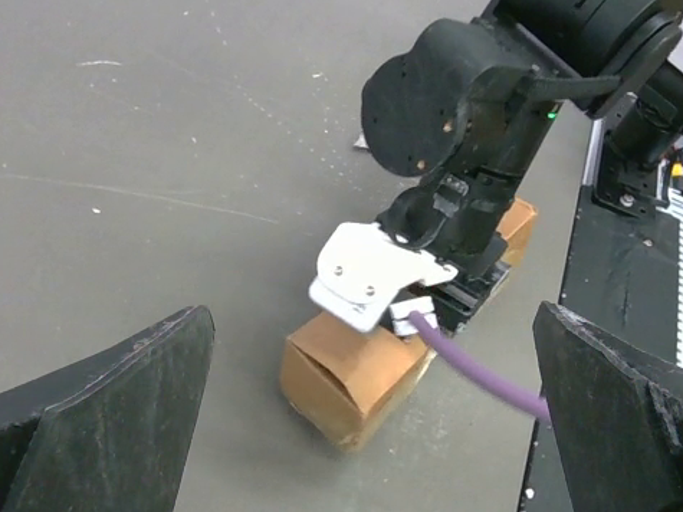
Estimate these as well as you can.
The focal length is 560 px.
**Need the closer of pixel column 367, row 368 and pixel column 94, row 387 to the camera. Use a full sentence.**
Comparing pixel column 367, row 368 and pixel column 94, row 387, the smaller distance from the camera belongs to pixel column 94, row 387.

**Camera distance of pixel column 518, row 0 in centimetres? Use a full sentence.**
From the lens, pixel column 518, row 0 is about 26.5 centimetres away.

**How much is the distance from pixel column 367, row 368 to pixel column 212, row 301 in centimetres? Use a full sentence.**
A straight line from pixel column 367, row 368 to pixel column 212, row 301 would be 16.4 centimetres long.

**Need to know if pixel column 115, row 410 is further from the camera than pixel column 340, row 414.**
no

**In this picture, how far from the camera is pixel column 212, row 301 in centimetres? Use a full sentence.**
The distance between the lens and pixel column 212, row 301 is 45.5 centimetres.

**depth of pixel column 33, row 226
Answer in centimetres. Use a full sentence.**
Pixel column 33, row 226 appears at a camera distance of 46.2 centimetres.

